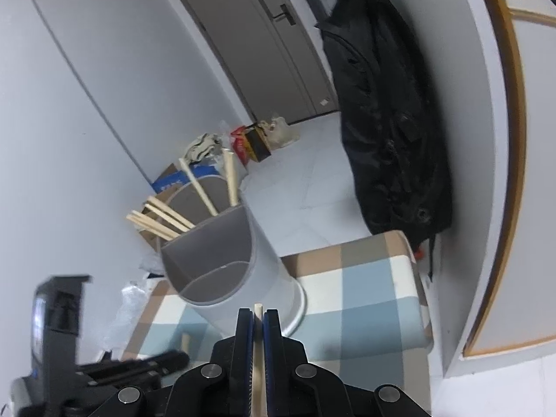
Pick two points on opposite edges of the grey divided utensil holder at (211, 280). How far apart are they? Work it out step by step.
Physical size ≈ 10.2 cm
Edge pixels: (181, 297), (267, 240)
Apparent size = √((267 - 181)² + (297 - 240)²) = 103 px
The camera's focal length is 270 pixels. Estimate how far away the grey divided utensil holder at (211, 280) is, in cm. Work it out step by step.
Depth = focal length · physical size / apparent size = 270 · 10.2 / 103 = 26.7 cm
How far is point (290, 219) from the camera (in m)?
1.220
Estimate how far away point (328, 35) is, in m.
0.265
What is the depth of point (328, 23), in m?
0.262
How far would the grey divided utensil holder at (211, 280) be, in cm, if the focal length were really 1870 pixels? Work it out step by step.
Depth = focal length · physical size / apparent size = 1870 · 10.2 / 103 = 185.2 cm
